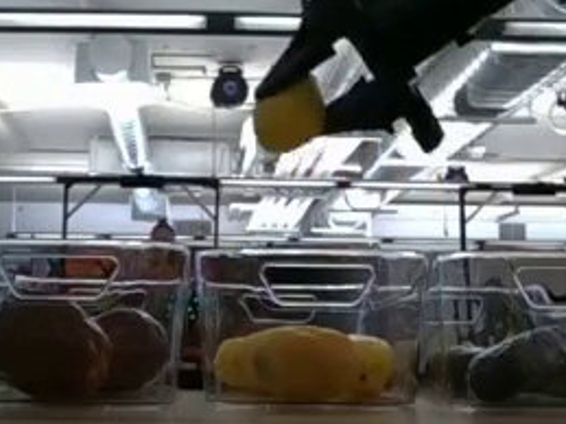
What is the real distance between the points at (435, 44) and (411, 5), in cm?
3.3
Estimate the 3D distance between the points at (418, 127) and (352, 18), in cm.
9.5
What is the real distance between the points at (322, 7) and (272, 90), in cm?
7.6
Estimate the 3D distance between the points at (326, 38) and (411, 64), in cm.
6.5
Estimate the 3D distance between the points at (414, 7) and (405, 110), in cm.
8.9
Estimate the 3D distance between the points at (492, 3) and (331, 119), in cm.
13.3
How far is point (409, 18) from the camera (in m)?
0.48
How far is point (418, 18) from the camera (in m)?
0.48
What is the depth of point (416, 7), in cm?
47.9
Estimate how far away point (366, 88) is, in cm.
54.9
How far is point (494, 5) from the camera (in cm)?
47.6
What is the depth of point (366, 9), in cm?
50.2
